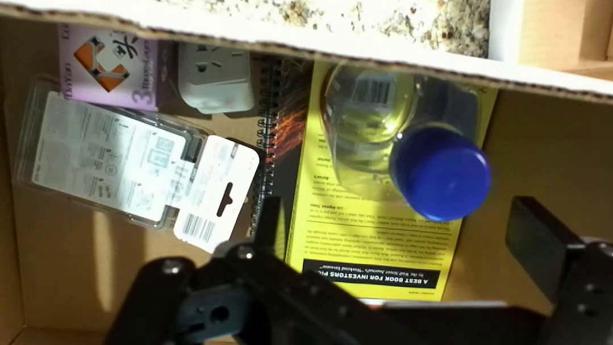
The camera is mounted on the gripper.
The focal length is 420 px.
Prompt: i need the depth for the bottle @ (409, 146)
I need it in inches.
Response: Around 5.7 inches.

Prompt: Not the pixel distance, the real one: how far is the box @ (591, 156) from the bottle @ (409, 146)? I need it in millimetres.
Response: 129 millimetres or so.

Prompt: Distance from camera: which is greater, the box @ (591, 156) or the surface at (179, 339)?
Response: Probably the box @ (591, 156).

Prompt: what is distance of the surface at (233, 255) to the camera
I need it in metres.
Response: Close to 0.114 metres.

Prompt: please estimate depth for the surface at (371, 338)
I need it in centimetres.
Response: Estimated at 7.5 centimetres.

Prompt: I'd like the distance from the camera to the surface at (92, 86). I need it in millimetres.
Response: Looks like 276 millimetres.

